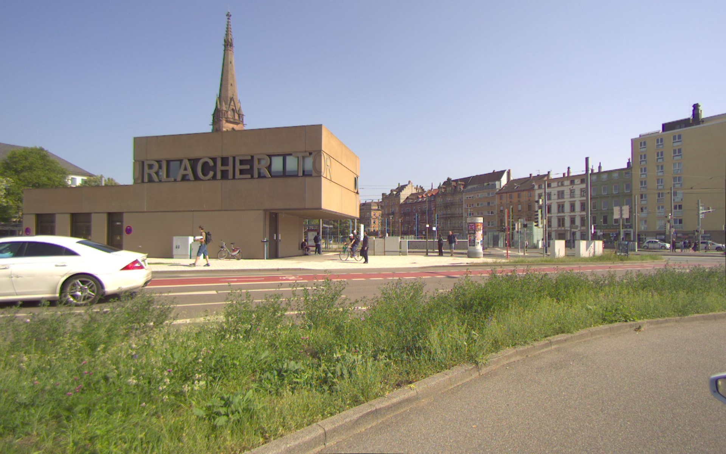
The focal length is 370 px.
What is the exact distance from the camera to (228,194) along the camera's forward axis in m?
22.5

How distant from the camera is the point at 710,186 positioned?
70067 millimetres

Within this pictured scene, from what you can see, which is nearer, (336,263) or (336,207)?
(336,263)

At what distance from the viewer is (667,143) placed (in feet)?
249

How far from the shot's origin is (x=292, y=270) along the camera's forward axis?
1518 cm

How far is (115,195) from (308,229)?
71.8 ft

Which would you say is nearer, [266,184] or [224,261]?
[224,261]

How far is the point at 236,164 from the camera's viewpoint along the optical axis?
2239 cm

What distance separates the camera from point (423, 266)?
18.2m

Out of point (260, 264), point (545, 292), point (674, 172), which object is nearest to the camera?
point (545, 292)

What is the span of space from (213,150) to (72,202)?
1093cm

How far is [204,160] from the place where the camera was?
23154 mm

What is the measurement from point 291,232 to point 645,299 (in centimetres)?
2201

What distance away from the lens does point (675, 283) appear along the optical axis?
7450 mm

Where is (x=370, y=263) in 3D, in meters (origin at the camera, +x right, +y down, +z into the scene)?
(0.24, 1.69, 19.77)

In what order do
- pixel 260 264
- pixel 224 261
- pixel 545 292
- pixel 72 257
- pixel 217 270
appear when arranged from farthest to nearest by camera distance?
1. pixel 224 261
2. pixel 260 264
3. pixel 217 270
4. pixel 72 257
5. pixel 545 292

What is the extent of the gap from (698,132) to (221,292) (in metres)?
94.1

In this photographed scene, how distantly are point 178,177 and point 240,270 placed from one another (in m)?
11.7

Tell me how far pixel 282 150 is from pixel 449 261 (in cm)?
1142

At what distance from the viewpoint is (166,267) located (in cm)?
1511

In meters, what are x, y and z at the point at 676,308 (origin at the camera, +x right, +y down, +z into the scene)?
(5.56, 1.35, 6.66)

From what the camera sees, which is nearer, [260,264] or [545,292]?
[545,292]

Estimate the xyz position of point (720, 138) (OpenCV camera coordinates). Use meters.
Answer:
(65.74, -16.24, 69.07)
